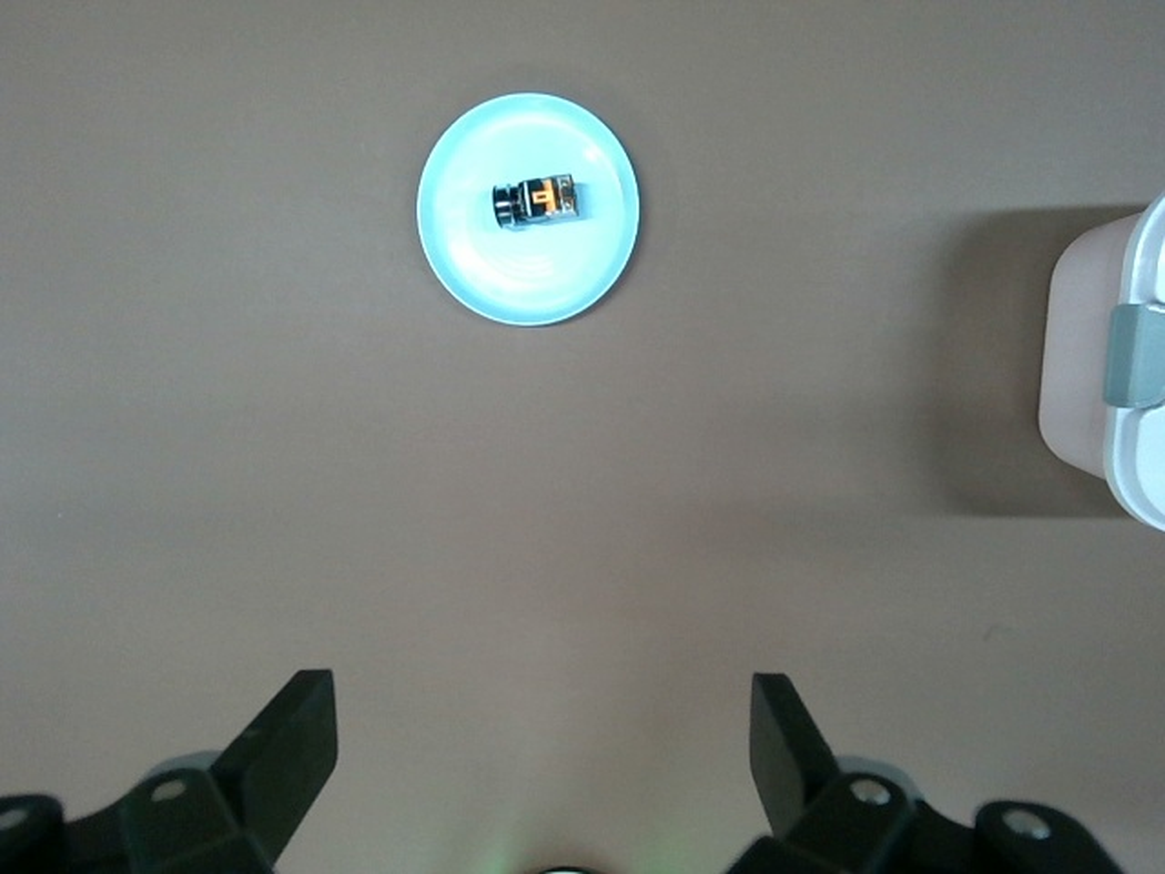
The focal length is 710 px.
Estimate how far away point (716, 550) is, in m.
0.635
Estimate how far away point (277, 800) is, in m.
0.123
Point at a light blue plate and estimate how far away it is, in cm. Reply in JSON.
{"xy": [528, 275], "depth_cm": 60.3}
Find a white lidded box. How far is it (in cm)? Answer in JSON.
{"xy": [1113, 392], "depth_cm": 44.6}
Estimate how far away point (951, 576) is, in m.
0.622
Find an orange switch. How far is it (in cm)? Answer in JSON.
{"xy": [539, 199], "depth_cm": 56.3}
